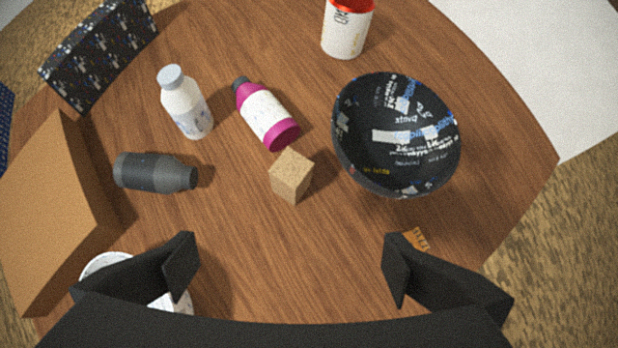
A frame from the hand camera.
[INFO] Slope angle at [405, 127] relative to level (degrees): 37
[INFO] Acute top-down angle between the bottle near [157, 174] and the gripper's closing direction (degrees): 5
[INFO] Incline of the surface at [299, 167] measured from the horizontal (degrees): 0
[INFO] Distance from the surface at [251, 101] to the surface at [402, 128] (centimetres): 21.9
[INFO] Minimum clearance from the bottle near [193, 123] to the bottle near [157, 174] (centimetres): 4.0
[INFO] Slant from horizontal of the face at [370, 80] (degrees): 84
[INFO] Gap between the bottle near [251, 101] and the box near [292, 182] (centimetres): 3.0
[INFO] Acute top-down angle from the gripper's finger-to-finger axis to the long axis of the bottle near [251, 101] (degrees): 52
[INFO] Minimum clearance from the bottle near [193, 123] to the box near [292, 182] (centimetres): 13.0
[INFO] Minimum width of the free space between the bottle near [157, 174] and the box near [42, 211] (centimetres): 3.8
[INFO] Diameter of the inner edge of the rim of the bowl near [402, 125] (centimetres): 16.5
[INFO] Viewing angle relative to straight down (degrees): 20
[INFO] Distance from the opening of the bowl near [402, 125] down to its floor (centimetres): 7.5
